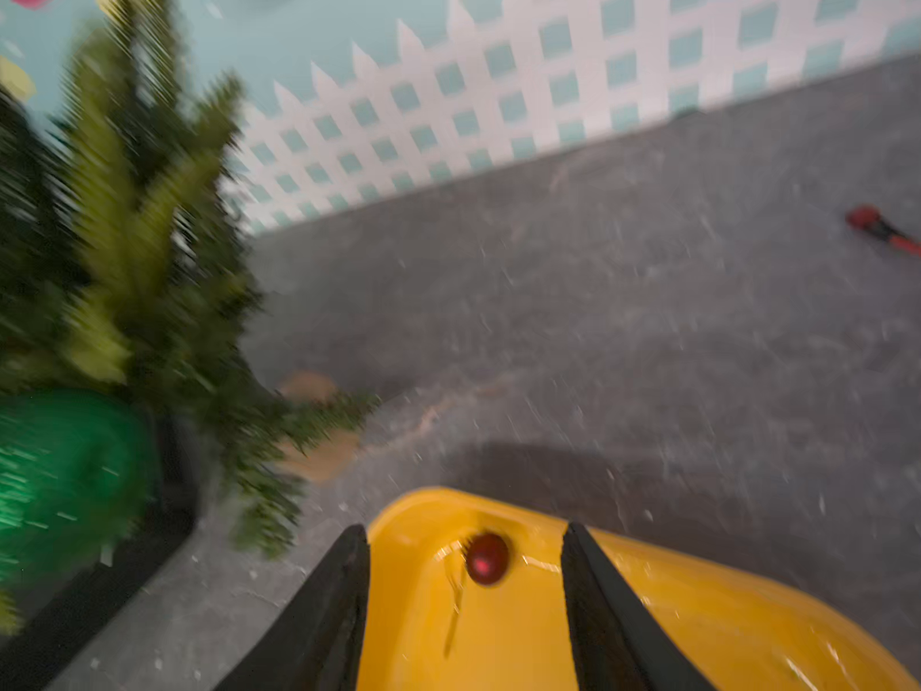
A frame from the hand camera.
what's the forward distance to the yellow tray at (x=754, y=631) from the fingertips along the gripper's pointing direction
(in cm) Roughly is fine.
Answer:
5 centimetres
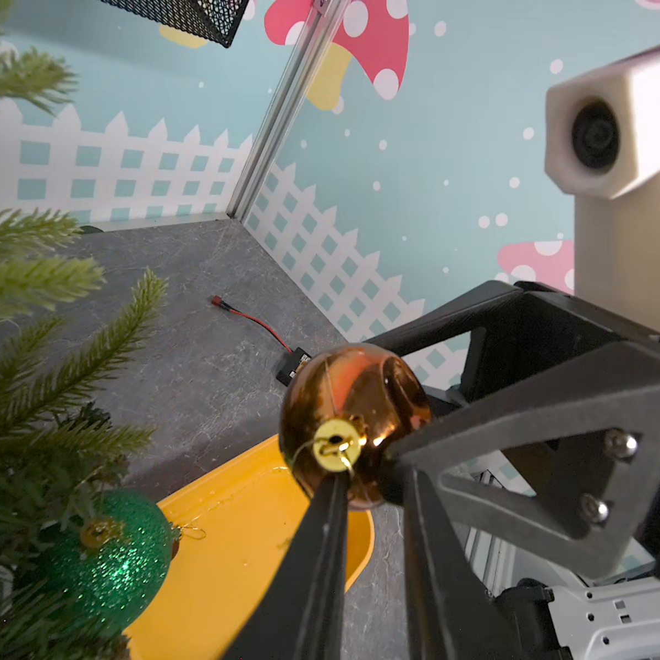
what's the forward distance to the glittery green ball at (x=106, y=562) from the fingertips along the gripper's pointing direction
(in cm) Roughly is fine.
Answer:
3 centimetres
